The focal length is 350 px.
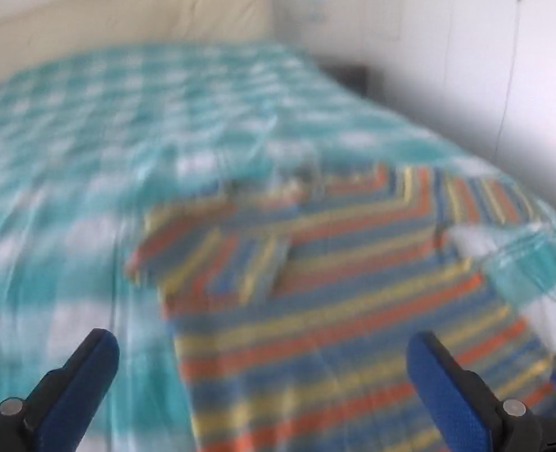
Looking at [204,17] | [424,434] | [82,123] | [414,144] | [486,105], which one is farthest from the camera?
[204,17]

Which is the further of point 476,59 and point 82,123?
point 476,59

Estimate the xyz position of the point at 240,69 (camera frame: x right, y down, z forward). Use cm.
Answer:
(-15.3, -66.1, 135.6)

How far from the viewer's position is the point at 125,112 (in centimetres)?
102.2

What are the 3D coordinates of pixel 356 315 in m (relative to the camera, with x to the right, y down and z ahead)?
(0.083, 0.094, 0.352)

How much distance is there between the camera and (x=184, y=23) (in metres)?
1.45

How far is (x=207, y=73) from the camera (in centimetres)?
130.2

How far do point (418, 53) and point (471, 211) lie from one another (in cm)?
149.1

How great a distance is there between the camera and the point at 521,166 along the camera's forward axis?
1.17 metres

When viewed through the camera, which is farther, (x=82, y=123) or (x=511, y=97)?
(x=511, y=97)

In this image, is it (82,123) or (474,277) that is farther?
(82,123)

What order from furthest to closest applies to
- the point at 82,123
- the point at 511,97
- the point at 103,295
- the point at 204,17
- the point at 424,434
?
1. the point at 204,17
2. the point at 511,97
3. the point at 82,123
4. the point at 103,295
5. the point at 424,434

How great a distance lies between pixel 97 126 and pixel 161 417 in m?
0.92

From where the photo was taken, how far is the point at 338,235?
0.46 metres

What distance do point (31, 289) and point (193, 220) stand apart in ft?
0.83

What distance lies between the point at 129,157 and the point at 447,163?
0.66 m

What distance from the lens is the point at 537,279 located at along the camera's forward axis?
1.255ft

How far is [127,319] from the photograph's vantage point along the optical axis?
1.145 feet

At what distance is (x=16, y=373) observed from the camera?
267 millimetres

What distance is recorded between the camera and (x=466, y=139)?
4.741 ft

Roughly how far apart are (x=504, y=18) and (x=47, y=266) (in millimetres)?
1659

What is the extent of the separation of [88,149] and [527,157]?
1.54 meters

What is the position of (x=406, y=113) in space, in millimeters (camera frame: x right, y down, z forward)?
(744, -646, 1834)
